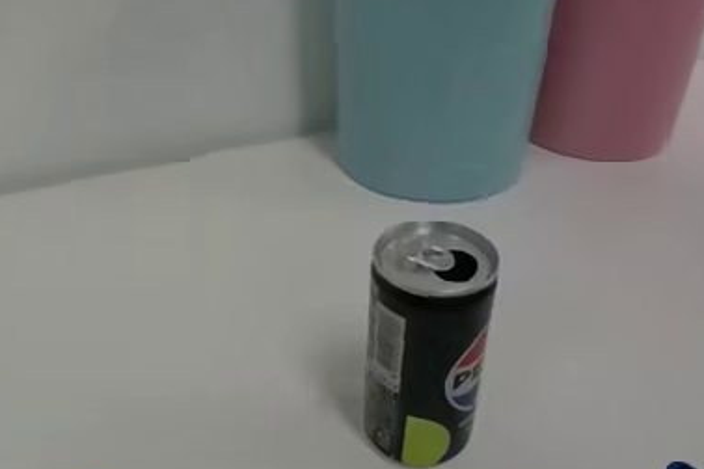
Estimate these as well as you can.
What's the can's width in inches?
It's about 1.9 inches across.
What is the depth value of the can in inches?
The depth is 11.2 inches.
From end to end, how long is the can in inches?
4.5 inches, roughly.
